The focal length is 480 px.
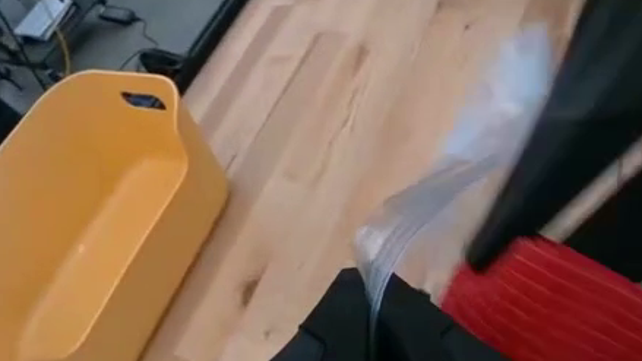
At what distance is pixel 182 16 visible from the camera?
249.7 centimetres

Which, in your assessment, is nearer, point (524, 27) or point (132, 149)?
point (524, 27)

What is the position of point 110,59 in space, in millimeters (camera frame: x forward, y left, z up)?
(2504, 1104, 634)

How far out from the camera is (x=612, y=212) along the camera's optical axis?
4.13 inches

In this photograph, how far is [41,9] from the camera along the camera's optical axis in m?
2.79

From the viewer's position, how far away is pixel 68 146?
1.555ft

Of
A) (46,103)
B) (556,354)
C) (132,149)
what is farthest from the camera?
(132,149)

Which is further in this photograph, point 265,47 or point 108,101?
point 265,47

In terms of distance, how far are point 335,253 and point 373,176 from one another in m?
0.08

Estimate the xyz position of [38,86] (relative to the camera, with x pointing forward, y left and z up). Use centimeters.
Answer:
(252.0, 150.1, 49.6)

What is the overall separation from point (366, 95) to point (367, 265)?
391 millimetres

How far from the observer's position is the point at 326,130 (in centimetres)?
46.7

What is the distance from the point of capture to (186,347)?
38.3cm

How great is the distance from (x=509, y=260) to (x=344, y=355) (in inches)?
1.86

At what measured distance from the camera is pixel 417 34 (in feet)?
1.65

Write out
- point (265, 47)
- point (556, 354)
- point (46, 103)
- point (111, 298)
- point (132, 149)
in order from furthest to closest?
1. point (265, 47)
2. point (132, 149)
3. point (46, 103)
4. point (111, 298)
5. point (556, 354)

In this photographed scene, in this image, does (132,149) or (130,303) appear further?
(132,149)

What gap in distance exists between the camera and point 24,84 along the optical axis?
2590 millimetres

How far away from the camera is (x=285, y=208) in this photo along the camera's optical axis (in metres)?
0.43

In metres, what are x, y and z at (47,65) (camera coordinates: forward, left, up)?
(2.608, 1.501, 0.632)

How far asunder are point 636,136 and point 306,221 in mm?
339

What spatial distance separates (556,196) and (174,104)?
331 millimetres

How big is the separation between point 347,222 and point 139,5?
2769 millimetres
